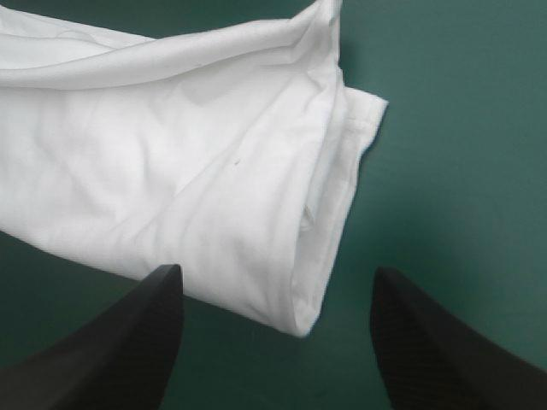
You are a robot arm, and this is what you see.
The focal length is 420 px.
Would the surface at (431, 316) be farther from the viewpoint than the surface at (302, 301)? Reply YES or NO.
NO

The surface at (271, 32) is how far from the camera, in meters?
0.242 metres

does the camera sit more than 0.096 metres from the surface at (522, 270)
Reply YES or NO.
YES

How far into the scene is the surface at (290, 373), counting from the camera, in meters?
0.227 metres

Compute the depth of the surface at (455, 367) in camera coordinates. I need it in meters.
0.073 metres

How far apart are the surface at (522, 270) and the surface at (271, 32) in real space, point to point, in meters?
0.178 metres

Depth to the surface at (214, 14), please. I need it in meters.
0.259 metres

